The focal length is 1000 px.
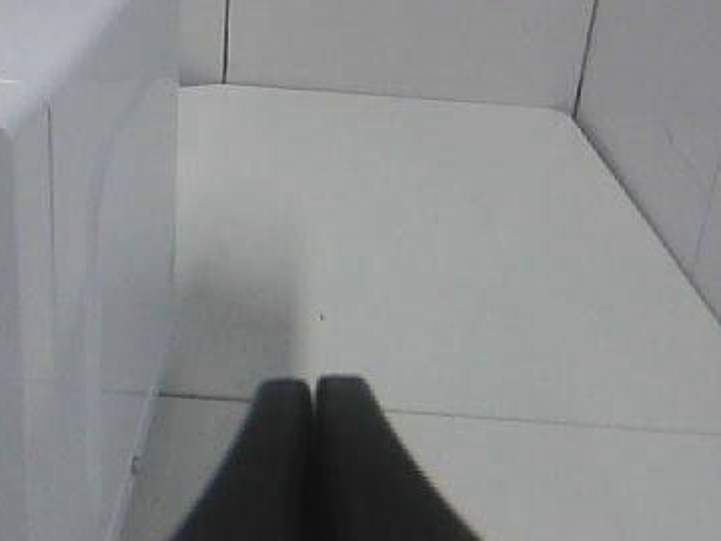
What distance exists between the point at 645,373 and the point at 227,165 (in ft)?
1.314

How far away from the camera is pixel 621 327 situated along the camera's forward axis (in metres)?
0.676

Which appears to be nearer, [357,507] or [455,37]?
[357,507]

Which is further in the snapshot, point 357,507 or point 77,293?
point 77,293

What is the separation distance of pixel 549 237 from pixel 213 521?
0.726m

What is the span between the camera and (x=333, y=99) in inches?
41.20

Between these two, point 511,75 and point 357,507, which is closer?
point 357,507

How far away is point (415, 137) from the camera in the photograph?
966 millimetres

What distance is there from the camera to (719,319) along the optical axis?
68.9 centimetres

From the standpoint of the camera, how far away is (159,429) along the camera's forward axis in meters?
0.532

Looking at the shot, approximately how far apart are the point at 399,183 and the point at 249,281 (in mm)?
227

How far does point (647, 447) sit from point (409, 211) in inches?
12.07

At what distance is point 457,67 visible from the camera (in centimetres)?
98.2

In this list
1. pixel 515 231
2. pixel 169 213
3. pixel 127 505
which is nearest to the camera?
pixel 127 505

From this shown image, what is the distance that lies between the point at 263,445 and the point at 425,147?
860mm

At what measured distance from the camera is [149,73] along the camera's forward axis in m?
0.423

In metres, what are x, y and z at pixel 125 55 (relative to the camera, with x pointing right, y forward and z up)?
(-0.087, 0.362, 0.080)

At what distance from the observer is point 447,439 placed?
552mm

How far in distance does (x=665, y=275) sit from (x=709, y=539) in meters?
0.282

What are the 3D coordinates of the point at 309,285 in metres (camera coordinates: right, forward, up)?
(-0.035, 0.688, -0.010)

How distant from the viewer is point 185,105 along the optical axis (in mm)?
988

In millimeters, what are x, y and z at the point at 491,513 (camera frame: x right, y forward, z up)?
(63, 503, -117)

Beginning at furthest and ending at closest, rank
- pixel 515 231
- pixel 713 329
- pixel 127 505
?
1. pixel 515 231
2. pixel 713 329
3. pixel 127 505
